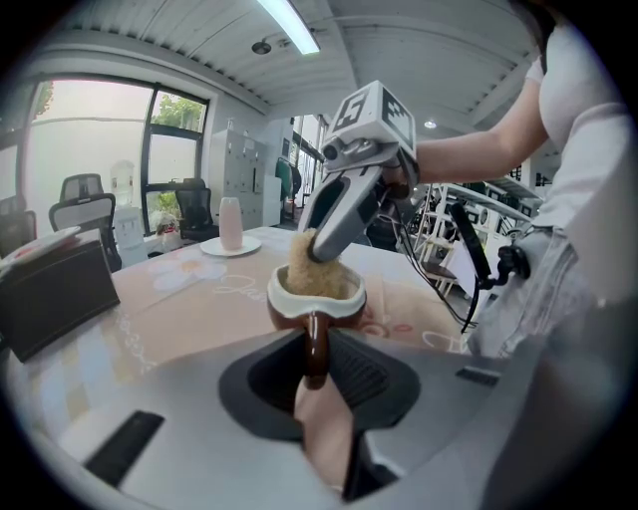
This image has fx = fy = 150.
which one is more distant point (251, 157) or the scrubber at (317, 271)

point (251, 157)

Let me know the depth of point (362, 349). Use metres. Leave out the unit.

0.073

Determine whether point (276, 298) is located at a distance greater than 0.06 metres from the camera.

Yes.

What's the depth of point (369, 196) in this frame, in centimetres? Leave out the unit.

12.3

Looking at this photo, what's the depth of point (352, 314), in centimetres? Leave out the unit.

12.2

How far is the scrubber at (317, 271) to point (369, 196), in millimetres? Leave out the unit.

82

